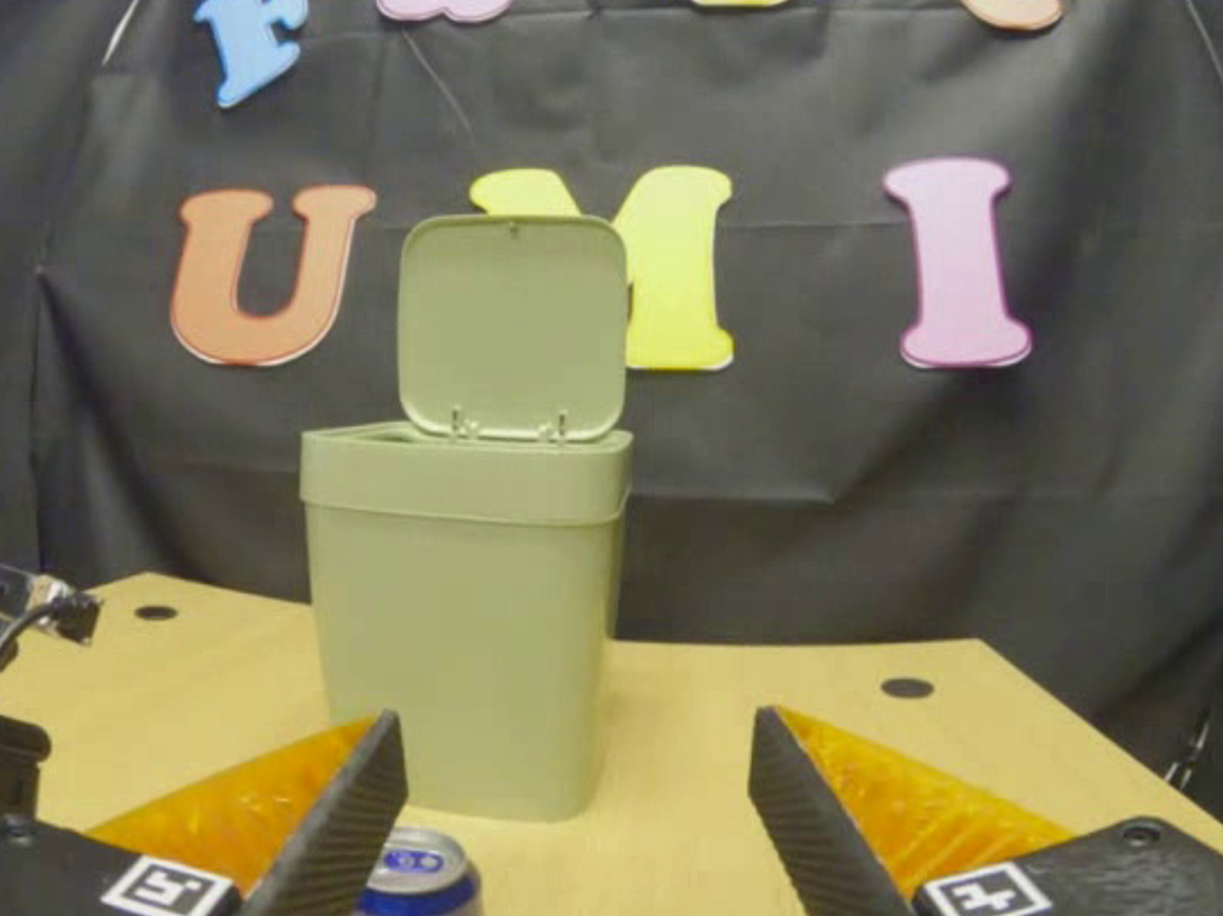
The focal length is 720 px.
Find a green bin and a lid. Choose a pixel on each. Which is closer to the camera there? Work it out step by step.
Green bin: pixel (465, 492), depth: about 40.8 cm
Lid: pixel (517, 289), depth: about 59.0 cm
Compare the depths: 40.8 < 59.0
Answer: green bin
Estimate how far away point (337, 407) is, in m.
0.94
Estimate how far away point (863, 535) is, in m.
0.82
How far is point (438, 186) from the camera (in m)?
0.97
